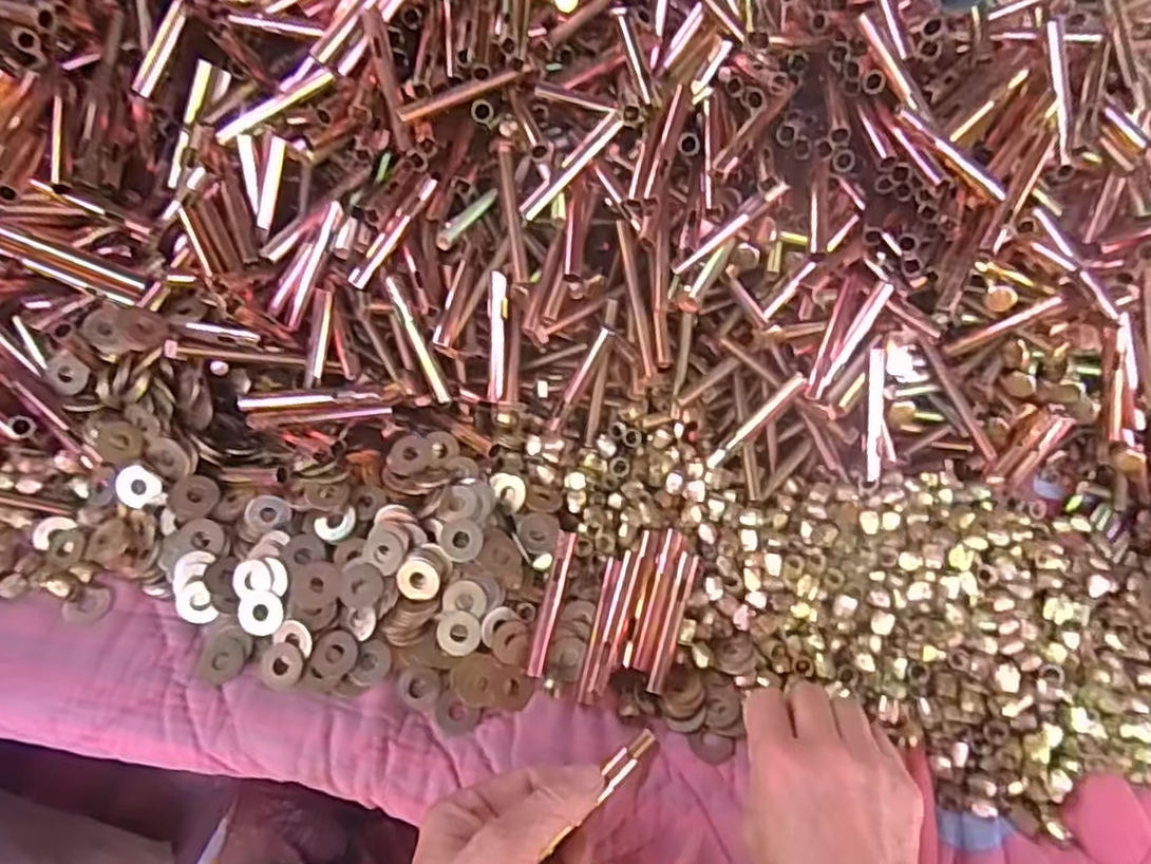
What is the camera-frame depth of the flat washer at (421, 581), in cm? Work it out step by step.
Opposite edges: (417, 556), (417, 601)
True size across the view ~ 2.6 cm
Size in pixels = 601 - 556 = 45 px
Focal length ~ 730 px
Depth = focal length * true size / size in pixels = 730 * 2.6 / 45 = 42.2 cm
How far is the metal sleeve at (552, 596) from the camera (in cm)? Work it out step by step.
Opposite edges: (569, 531), (532, 678)
True size across the view ~ 8.9 cm
Size in pixels = sqrt((569 - 532)**2 + (678 - 531)**2) = 152 px
Depth = focal length * true size / size in pixels = 730 * 8.9 / 152 = 42.7 cm
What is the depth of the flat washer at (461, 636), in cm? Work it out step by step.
Opposite edges: (458, 610), (458, 657)
True size across the view ~ 2.7 cm
Size in pixels = 657 - 610 = 47 px
Depth = focal length * true size / size in pixels = 730 * 2.7 / 47 = 41.9 cm
